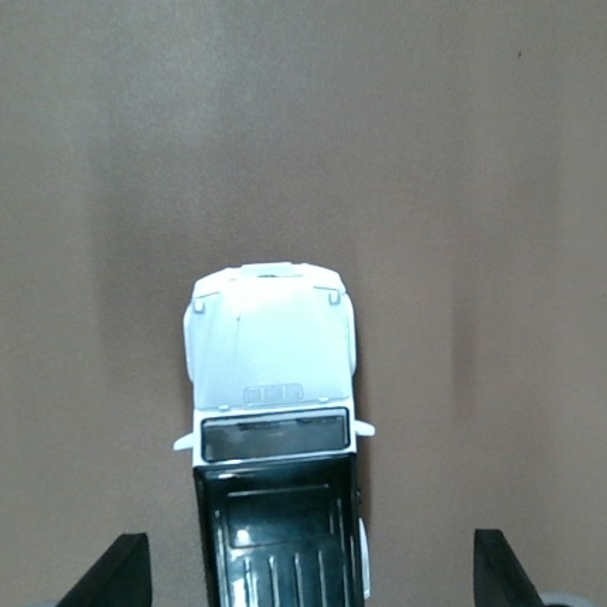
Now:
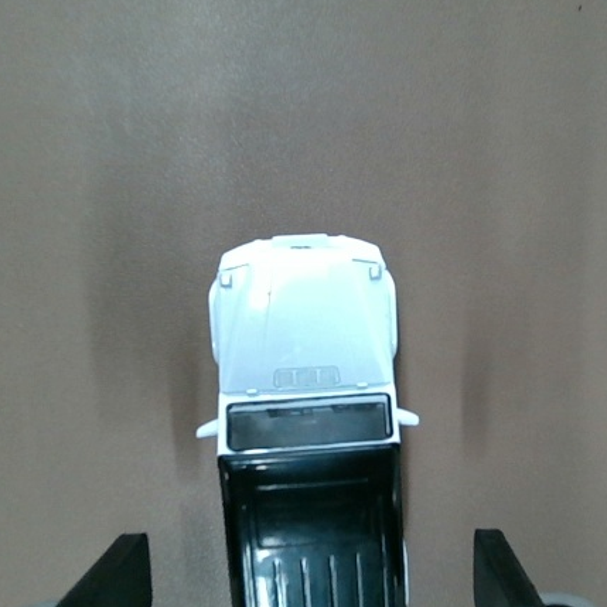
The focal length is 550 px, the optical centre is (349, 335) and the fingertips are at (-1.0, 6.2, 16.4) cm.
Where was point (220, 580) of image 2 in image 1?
[197, 579]
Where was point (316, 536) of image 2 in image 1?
[282, 536]
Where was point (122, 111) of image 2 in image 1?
[101, 148]
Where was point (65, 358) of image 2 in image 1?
[50, 376]
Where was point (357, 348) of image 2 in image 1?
[318, 367]
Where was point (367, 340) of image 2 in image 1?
[327, 359]
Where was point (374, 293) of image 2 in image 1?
[333, 317]
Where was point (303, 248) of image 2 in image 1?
[269, 276]
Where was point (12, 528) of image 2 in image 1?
[0, 535]
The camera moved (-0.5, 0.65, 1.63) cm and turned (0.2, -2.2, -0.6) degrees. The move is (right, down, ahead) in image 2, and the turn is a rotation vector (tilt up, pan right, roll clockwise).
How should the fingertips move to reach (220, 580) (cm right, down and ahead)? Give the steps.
Same point in image 1: (197, 579)
Lens distortion: small
With the camera's turn undone = (197, 579) rotated by (-0.2, 2.2, 0.6) degrees = (217, 577)
Parallax in x = 217 - 220 = -3 px, too small to triangulate
Depth by eye ≈ 18.3 cm
Right of the camera = (x - centre x) · depth / focal length = (220 - 349) · 18.3 / 550 = -4.3 cm
Down from the camera = (y - centre y) · depth / focal length = (580 - 335) · 18.3 / 550 = 8.2 cm
Offset = (right, down, depth) - fingertips = (-4.3, 8.2, 18.3) - (-1.0, 6.2, 16.4) = (-3.3, 2.0, 1.9) cm
Between the fingers? no
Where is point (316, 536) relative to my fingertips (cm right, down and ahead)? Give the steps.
Same point in image 1: (282, 536)
Lens distortion: small
With the camera's turn undone = (282, 536) rotated by (-0.2, 2.2, 0.6) degrees = (301, 537)
Parallax in x = 301 - 316 = -15 px
Pixels from centre = 301 - 349 = -48 px
Depth = (focal length · move right - pixels from centre · move ahead) / parallax = (550 · (-0.5) - (-48) · 1.63) / (-15) = (-275 - (-78.24)) / (-15) = -196.76 / (-15) = 13.1 cm
Right of the camera = (x - centre x) · depth / focal length = (316 - 349) · 13.1 / 550 = -0.8 cm
Down from the camera = (y - centre y) · depth / focal length = (536 - 335) · 13.1 / 550 = 4.8 cm
Offset = (right, down, depth) - fingertips = (-0.8, 4.8, 13.1) - (-1.0, 6.2, 16.4) = (0.2, -1.4, -3.3) cm
Between the fingers? maybe
